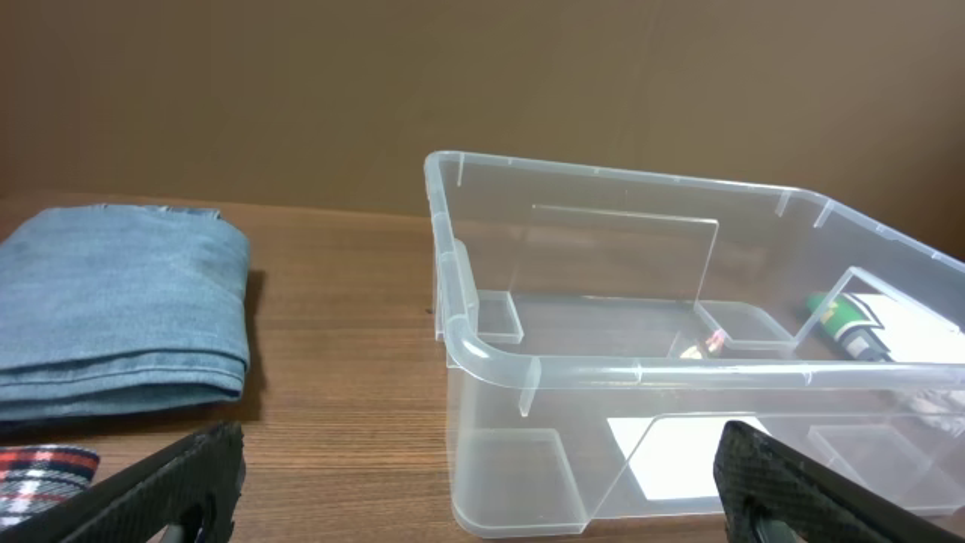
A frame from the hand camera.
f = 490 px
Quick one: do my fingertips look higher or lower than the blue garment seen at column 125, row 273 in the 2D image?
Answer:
lower
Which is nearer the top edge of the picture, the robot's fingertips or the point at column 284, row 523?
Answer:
the robot's fingertips
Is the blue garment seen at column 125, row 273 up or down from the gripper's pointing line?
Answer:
down
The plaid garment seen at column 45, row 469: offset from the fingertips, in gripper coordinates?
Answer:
0.191 m left, 0.098 m down, 0.081 m forward
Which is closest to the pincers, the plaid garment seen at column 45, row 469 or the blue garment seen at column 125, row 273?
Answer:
plaid garment
